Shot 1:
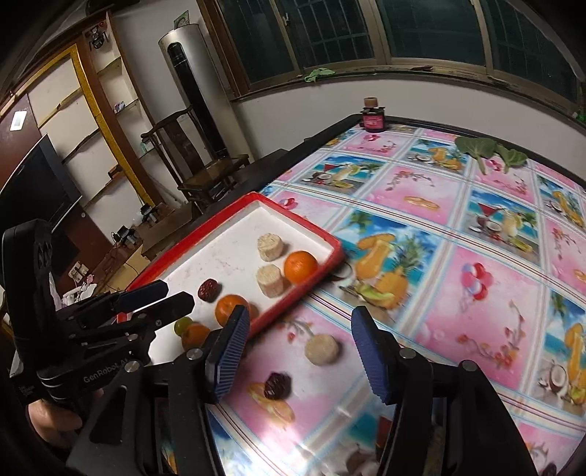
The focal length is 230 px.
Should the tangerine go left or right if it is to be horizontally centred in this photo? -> Right
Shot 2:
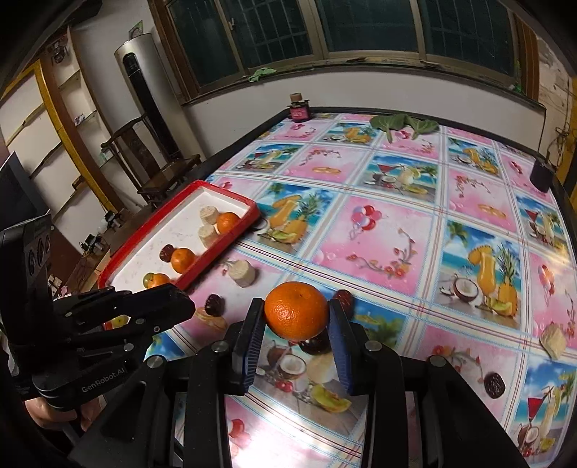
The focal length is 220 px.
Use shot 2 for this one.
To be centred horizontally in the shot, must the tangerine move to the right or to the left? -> Right
